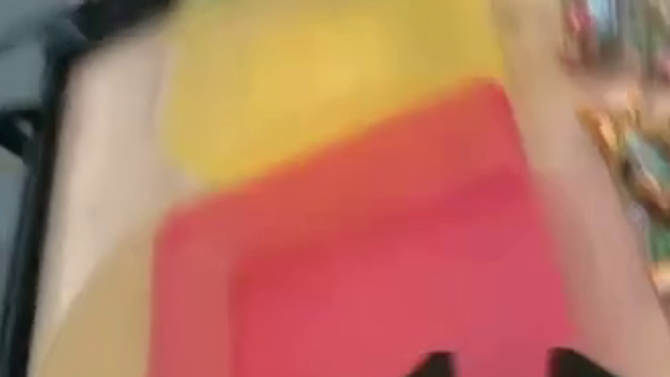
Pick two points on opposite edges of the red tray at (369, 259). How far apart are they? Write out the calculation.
Physical span ≈ 25.0 cm
Edge pixels: (151, 334), (548, 242)
Apparent span = √((548 - 151)² + (334 - 242)²) = 408 px
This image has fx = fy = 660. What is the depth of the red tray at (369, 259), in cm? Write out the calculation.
Depth = focal length · physical span / apparent span = 660 · 25.0 / 408 = 40.4 cm
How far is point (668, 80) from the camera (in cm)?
40.8
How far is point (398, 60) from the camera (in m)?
0.45
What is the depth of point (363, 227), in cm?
45.9
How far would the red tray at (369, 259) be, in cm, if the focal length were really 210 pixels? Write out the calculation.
Depth = focal length · physical span / apparent span = 210 · 25.0 / 408 = 12.9 cm
